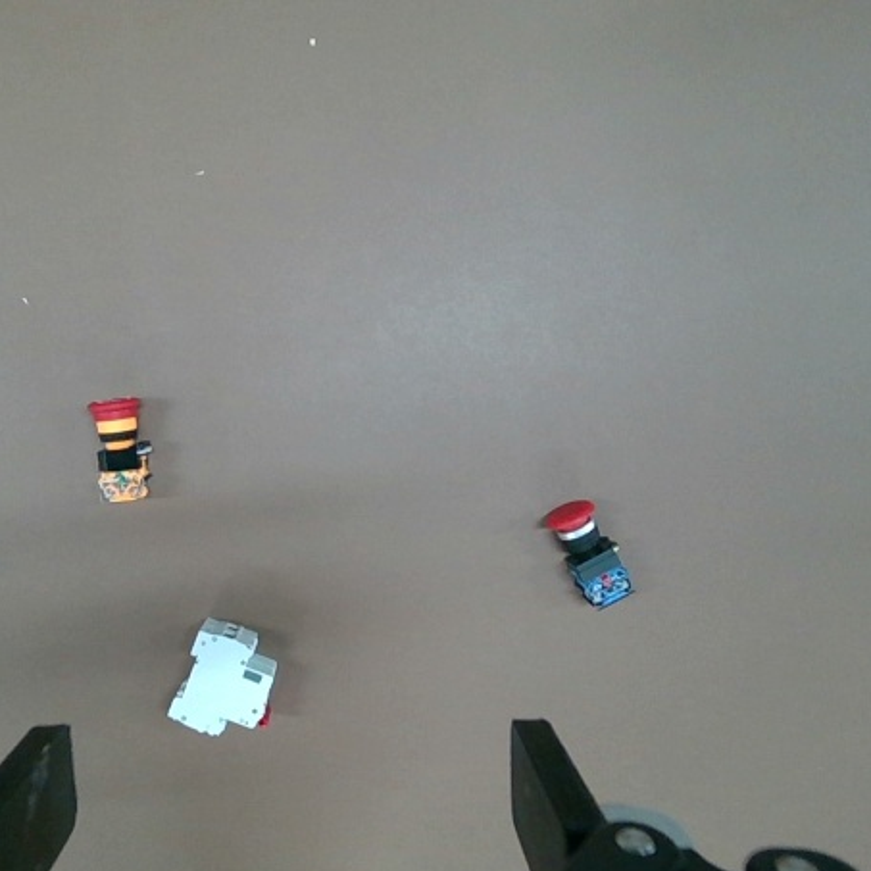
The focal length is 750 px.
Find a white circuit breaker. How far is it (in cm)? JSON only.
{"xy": [227, 687], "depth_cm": 56.5}
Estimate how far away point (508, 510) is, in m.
0.586
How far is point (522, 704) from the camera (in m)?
0.601
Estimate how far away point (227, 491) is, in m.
0.586
